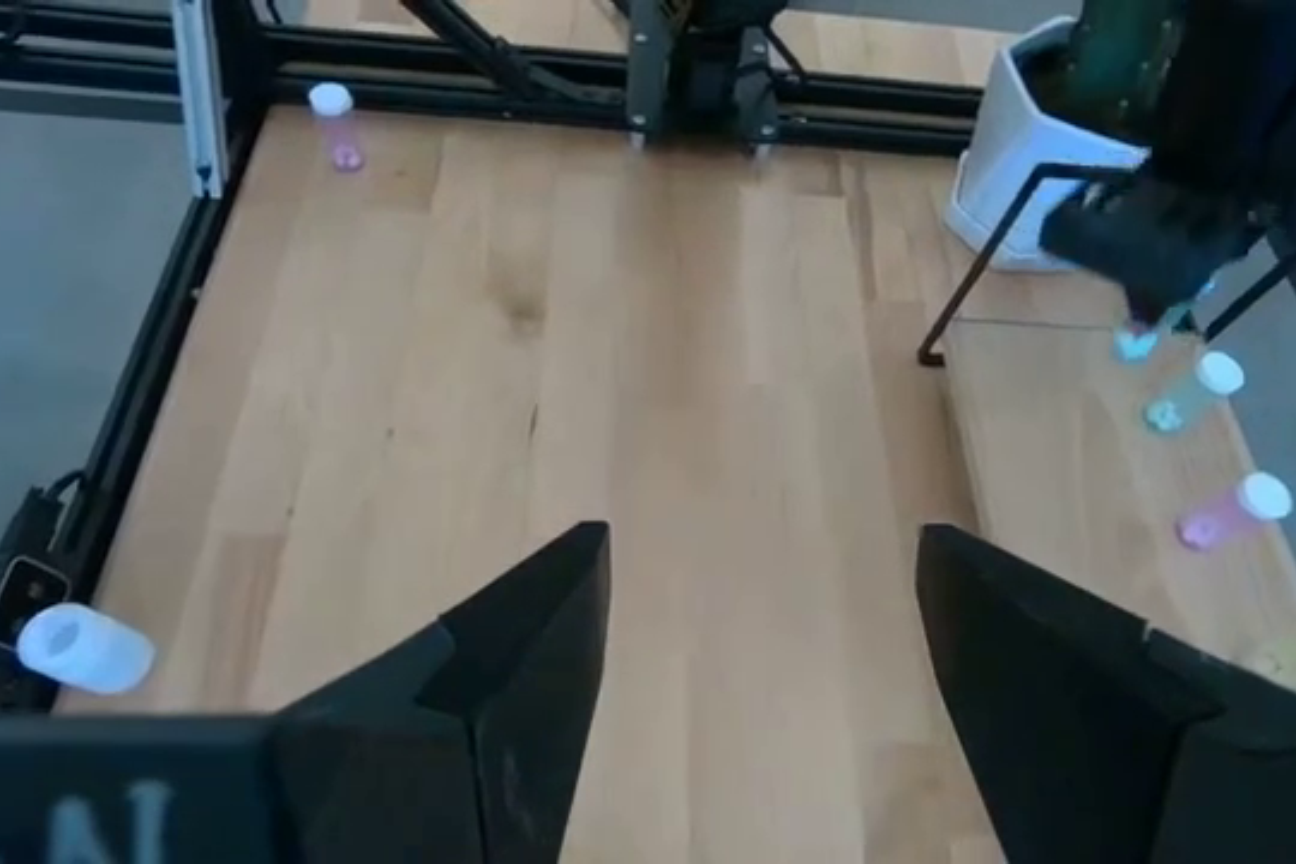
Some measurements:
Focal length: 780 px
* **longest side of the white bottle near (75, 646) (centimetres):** 6.4
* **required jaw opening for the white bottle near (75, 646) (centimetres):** 3.4
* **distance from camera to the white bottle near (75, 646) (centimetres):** 36.1
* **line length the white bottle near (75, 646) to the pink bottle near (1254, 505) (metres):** 0.604
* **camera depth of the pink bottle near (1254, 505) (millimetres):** 422
